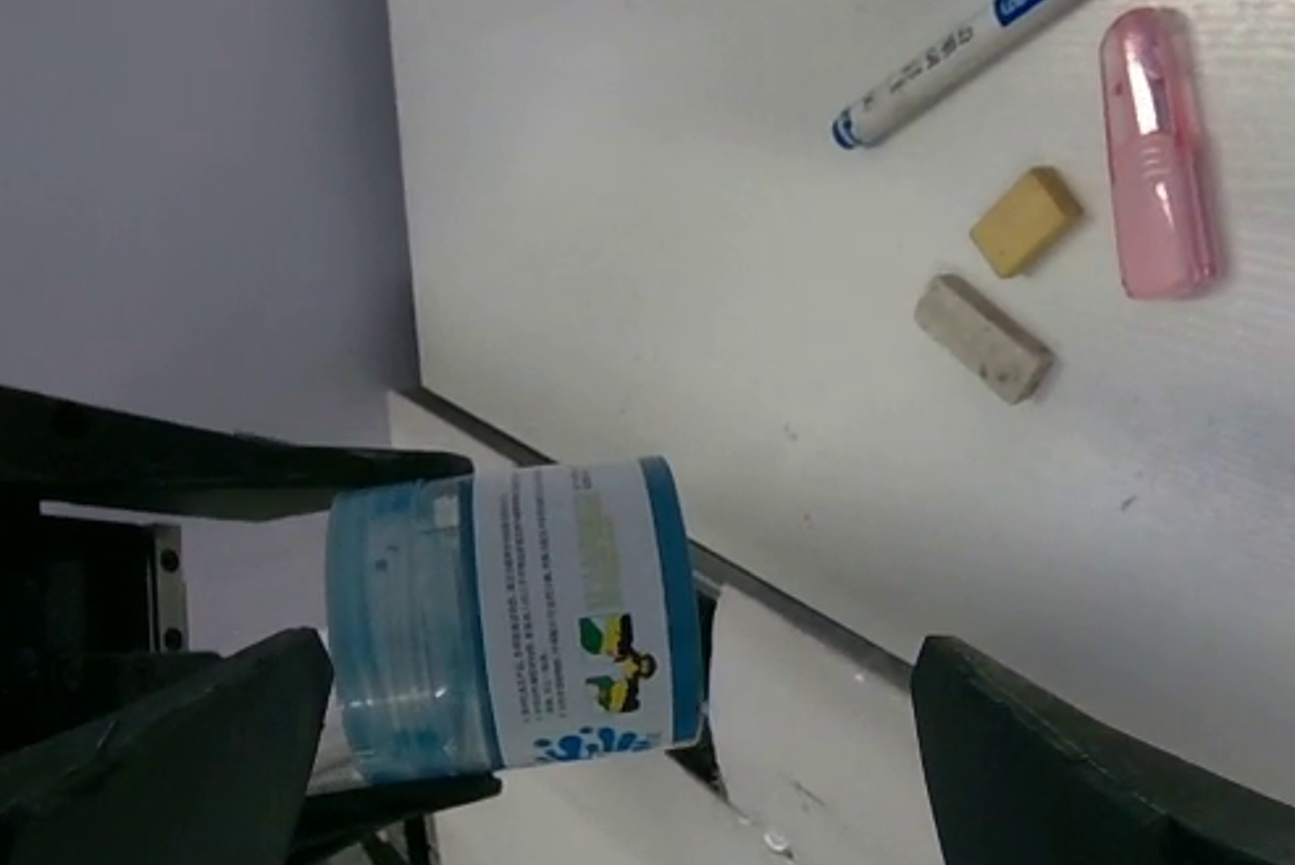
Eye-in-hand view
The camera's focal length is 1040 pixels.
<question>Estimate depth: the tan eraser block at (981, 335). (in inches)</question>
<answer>14.6 in, roughly.</answer>
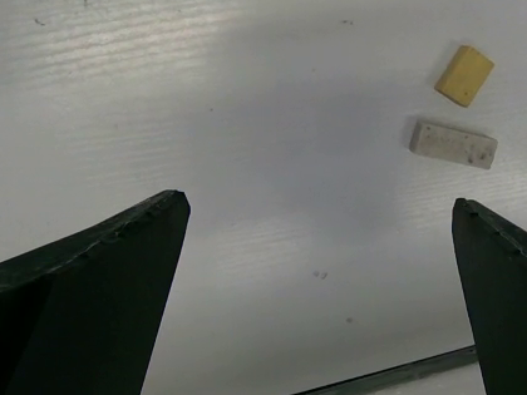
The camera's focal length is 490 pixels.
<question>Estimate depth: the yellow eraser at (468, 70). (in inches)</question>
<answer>11.9 in, roughly.</answer>
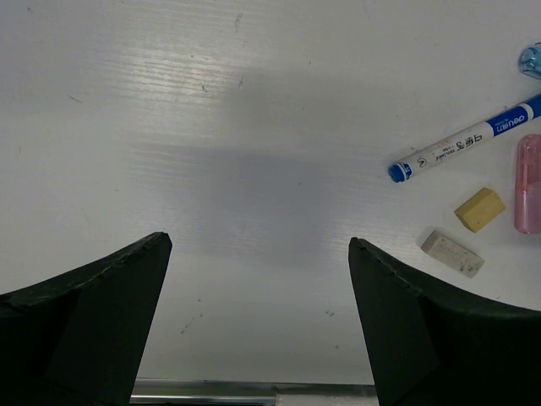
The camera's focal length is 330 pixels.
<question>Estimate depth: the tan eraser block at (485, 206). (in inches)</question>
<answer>10.6 in, roughly.</answer>
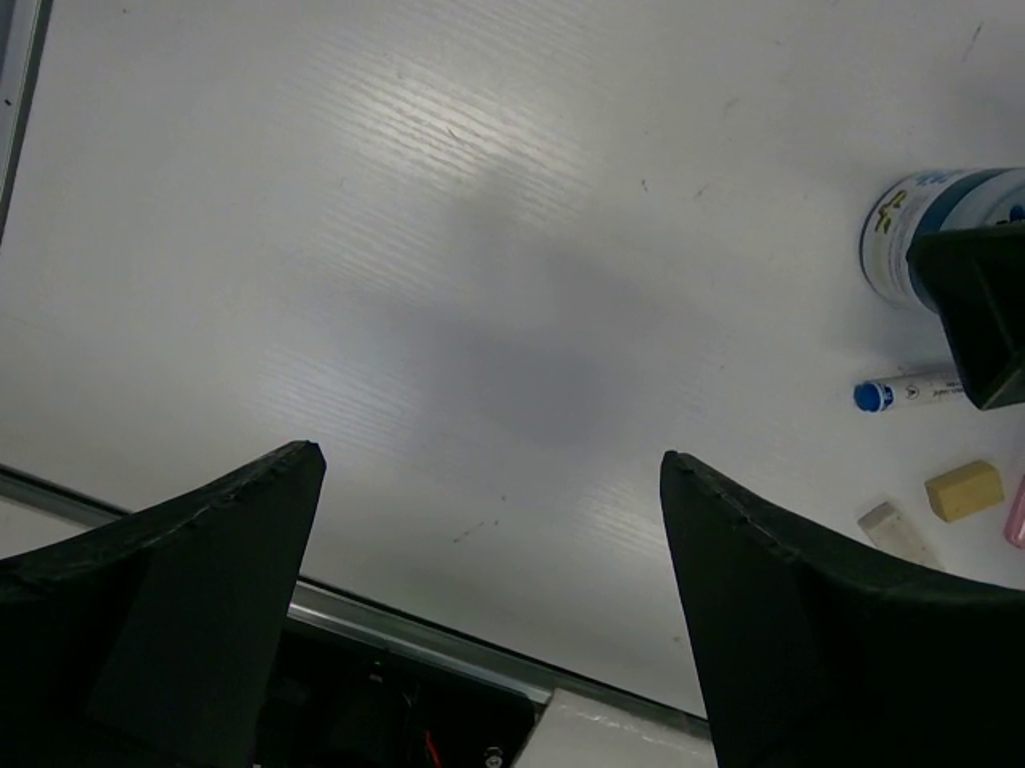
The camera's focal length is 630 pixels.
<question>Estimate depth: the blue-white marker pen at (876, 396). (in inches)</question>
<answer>12.3 in, roughly.</answer>
